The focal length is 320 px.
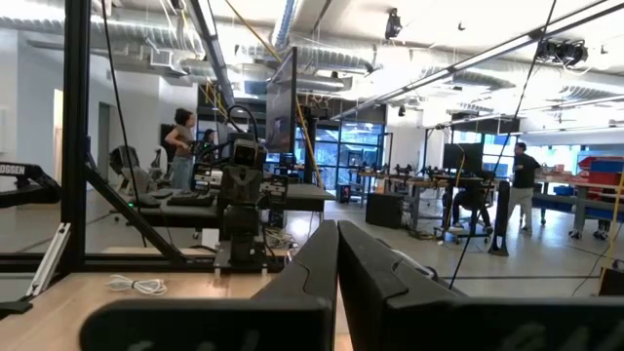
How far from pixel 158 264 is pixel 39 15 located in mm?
4612

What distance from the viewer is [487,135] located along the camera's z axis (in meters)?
5.539

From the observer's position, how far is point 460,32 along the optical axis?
4137 mm

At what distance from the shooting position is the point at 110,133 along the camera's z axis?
16.494 ft

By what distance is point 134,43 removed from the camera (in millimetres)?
4477

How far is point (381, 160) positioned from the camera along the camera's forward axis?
5.691 meters

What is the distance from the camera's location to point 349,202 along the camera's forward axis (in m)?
5.773

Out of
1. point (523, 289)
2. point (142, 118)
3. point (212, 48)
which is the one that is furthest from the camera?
point (142, 118)

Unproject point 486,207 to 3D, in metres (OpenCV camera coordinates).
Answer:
(2.502, 0.410, 4.447)

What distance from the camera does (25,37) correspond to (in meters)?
4.088

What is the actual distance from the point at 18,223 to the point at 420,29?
5.503 metres

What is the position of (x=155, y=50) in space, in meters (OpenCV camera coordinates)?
(-2.317, -1.925, 4.706)

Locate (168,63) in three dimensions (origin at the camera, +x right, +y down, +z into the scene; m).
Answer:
(-2.156, -1.743, 4.777)

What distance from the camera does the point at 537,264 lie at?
3.797 m

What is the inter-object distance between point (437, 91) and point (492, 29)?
65.30 inches

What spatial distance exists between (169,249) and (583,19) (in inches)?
175.06

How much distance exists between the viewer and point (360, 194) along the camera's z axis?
5.751 m

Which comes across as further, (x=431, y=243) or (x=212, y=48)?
(x=431, y=243)

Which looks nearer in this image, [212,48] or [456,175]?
[212,48]

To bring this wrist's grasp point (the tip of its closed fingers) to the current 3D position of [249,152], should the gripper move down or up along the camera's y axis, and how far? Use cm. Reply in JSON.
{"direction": "up", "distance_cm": 6.9}

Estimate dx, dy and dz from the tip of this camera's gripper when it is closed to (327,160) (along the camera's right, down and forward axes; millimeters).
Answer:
(303, -341, 5605)

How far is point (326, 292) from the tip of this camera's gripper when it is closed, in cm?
5.0

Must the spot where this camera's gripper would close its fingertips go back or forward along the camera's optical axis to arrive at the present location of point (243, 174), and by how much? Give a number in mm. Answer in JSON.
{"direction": "forward", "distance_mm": 486}

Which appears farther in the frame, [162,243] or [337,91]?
[337,91]

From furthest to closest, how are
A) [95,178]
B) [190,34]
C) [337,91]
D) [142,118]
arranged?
[337,91] > [142,118] > [190,34] > [95,178]

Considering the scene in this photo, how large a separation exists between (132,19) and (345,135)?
11.832 ft

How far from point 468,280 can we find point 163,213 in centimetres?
314.6
